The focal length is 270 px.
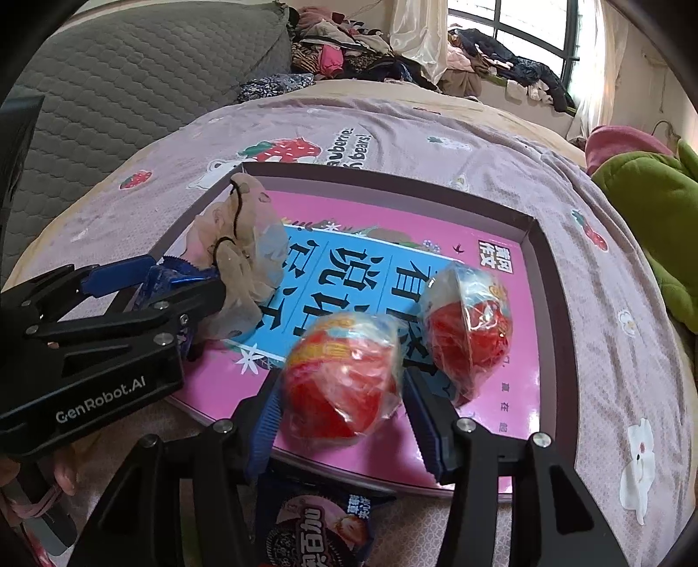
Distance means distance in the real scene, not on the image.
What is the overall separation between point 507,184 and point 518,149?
22.4cm

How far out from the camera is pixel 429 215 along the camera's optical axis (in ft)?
0.73

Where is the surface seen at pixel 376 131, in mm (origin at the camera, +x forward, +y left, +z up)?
(370, -49, 283)

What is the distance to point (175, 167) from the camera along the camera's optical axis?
1.043ft

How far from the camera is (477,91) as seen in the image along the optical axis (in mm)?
1515

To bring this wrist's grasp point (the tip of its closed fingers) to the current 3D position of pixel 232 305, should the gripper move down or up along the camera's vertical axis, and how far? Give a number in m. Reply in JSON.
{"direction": "up", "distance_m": 0.036}

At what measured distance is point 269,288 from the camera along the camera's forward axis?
0.15 metres

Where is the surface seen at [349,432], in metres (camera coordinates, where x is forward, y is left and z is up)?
(0.075, -0.001, -0.039)

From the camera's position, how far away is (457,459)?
0.06m

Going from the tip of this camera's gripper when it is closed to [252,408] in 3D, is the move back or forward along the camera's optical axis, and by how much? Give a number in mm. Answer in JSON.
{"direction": "back", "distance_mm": 48}

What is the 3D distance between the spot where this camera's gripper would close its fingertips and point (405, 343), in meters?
0.04

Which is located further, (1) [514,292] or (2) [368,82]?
(2) [368,82]

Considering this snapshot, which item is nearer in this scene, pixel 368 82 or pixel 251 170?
pixel 251 170

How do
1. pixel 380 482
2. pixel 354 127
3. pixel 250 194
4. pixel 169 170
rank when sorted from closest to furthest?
pixel 380 482 < pixel 250 194 < pixel 169 170 < pixel 354 127

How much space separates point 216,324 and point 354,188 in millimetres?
173

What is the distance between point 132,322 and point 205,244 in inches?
3.35

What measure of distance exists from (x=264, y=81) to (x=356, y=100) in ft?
1.98

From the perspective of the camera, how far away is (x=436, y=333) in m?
0.12

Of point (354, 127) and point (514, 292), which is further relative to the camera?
point (354, 127)

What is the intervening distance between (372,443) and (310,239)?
0.503 feet

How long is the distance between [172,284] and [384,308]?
0.413 feet

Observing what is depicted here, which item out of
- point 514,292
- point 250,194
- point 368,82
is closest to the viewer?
point 250,194

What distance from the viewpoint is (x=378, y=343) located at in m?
0.09

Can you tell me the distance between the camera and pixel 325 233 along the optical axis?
210 millimetres

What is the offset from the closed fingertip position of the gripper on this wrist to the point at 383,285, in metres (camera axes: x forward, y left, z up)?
(0.051, -0.024, 0.050)

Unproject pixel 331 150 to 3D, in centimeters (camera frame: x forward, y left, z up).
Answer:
(32.0, 2.0, 20.9)

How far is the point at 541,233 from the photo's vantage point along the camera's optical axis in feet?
0.59
